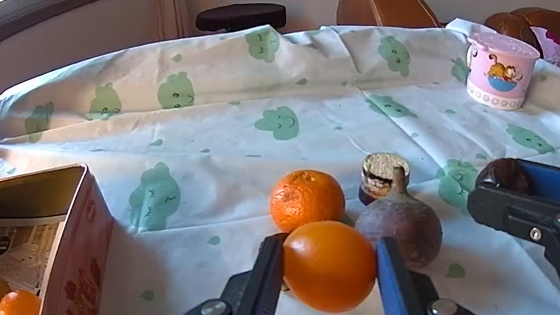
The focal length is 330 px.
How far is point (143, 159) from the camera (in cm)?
24.8
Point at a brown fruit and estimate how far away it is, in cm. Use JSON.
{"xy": [399, 216], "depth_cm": 16.2}
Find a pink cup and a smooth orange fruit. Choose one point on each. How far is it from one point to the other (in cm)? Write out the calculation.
Pink cup: pixel (500, 62), depth ≈ 35.3 cm
Smooth orange fruit: pixel (331, 264), depth ≈ 11.0 cm
Offset in the image plane ≈ 26.6 cm
Depth offset = 35.3 - 11.0 = 24.3 cm
Total distance = sqrt(offset in the image plane^2 + depth offset^2) = sqrt(26.6^2 + 24.3^2) = 36.0 cm
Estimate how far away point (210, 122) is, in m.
0.319
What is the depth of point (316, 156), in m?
0.274
